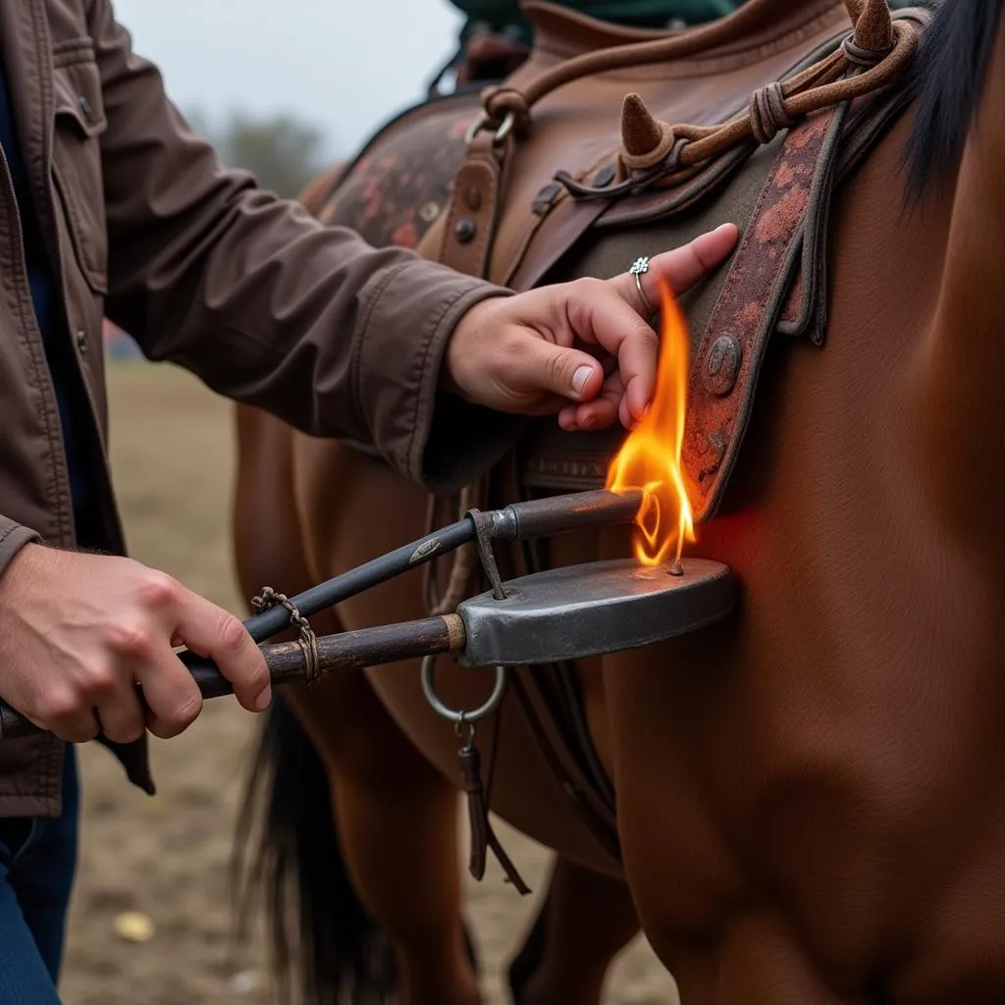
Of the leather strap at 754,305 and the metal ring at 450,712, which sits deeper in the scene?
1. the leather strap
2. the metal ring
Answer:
2
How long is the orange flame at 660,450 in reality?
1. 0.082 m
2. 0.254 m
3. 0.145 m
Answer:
3
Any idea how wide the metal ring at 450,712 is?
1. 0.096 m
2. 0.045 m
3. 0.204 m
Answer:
2
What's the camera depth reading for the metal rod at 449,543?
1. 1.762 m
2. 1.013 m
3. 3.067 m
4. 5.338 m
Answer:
2
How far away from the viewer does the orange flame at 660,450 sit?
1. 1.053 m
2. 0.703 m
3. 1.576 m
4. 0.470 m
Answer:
1
